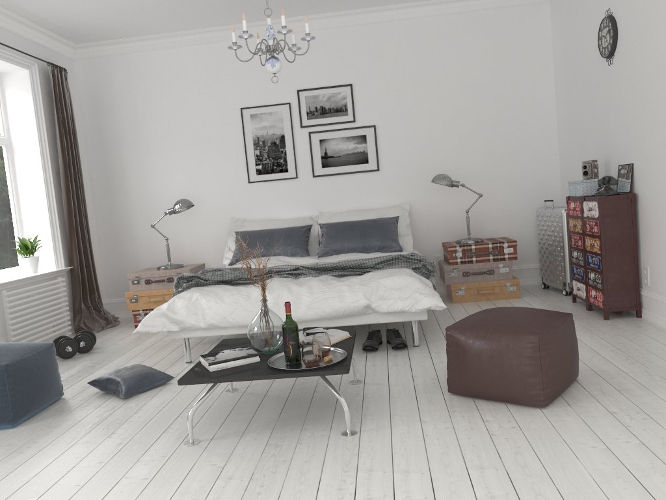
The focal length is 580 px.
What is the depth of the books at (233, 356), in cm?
296.0
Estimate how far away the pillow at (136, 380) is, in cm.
373.8
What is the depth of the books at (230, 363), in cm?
295.4
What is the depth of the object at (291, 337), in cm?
282.3
